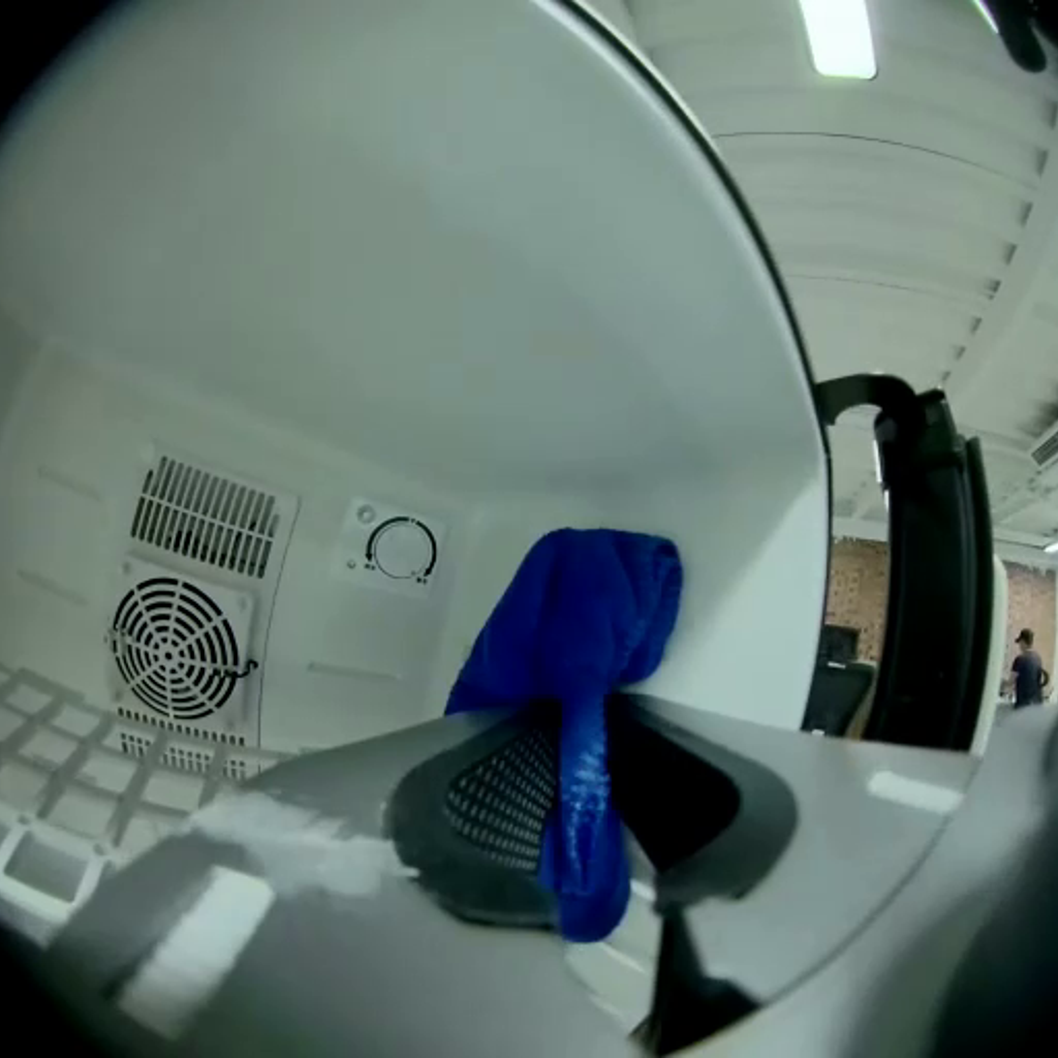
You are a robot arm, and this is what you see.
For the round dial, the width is 4.4 cm.
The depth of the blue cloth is 10.7 cm.
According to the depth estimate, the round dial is 18.8 cm from the camera.
